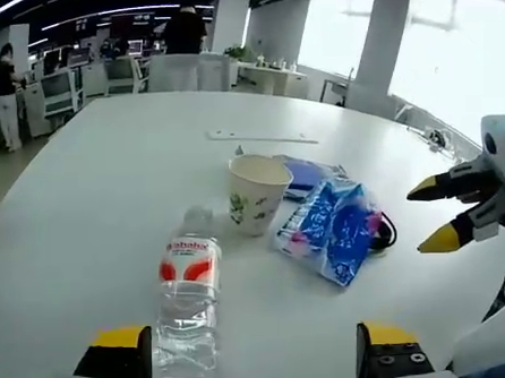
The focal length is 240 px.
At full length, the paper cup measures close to 98 mm.
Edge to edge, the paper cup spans 58 mm.
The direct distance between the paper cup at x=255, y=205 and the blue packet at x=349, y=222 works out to 130 mm.
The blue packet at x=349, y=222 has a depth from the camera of 297 mm.
